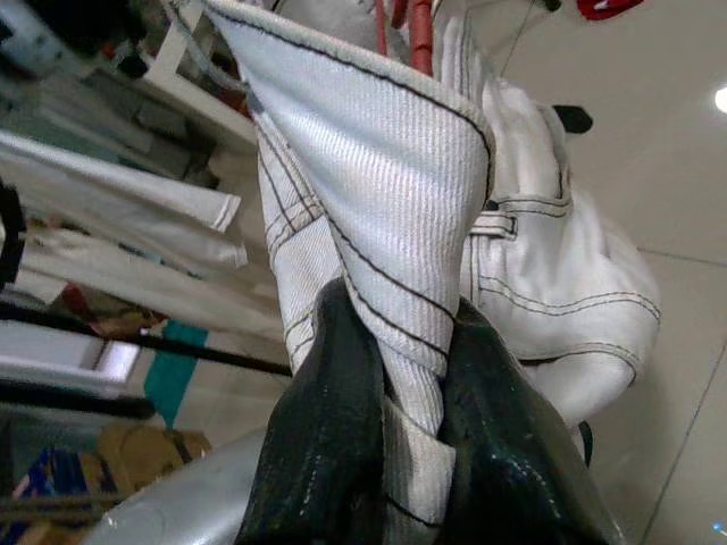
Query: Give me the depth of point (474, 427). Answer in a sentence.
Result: Relative to the camera, point (474, 427) sits at a depth of 6 cm.
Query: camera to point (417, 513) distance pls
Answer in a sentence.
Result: Along the camera's viewing axis, point (417, 513) is 6 cm out.
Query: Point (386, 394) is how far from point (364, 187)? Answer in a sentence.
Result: The distance of point (364, 187) from point (386, 394) is about 3 cm.
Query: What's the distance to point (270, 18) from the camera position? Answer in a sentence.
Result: Point (270, 18) lies at roughly 6 cm from the camera.
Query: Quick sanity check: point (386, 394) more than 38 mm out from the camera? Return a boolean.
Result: True
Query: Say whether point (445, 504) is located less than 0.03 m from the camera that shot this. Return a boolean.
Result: False
